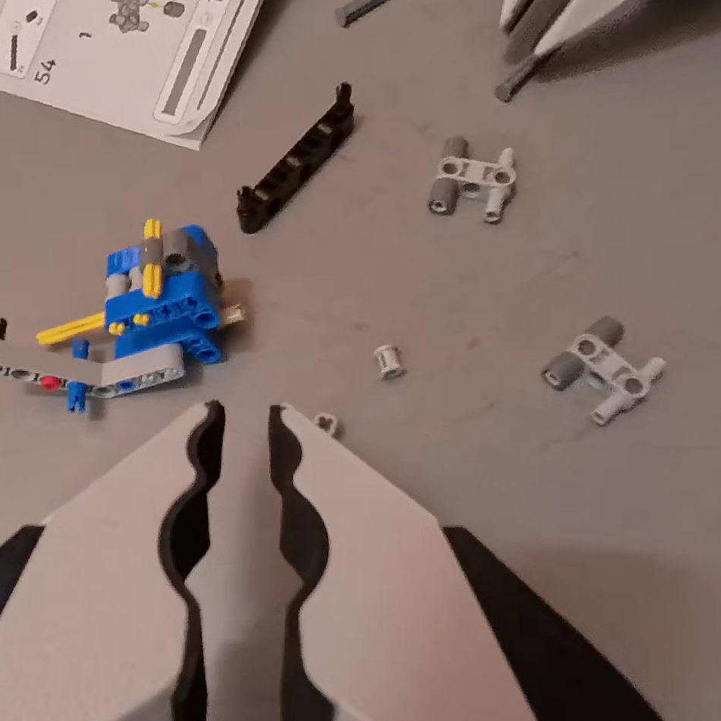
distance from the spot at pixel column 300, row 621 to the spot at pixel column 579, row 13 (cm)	21.1
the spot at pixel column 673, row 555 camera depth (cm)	17.3
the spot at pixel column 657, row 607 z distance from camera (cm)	16.6
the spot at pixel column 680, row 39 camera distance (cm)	25.2
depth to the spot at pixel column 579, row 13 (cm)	22.4
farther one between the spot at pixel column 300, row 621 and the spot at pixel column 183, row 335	spot at pixel column 183, row 335
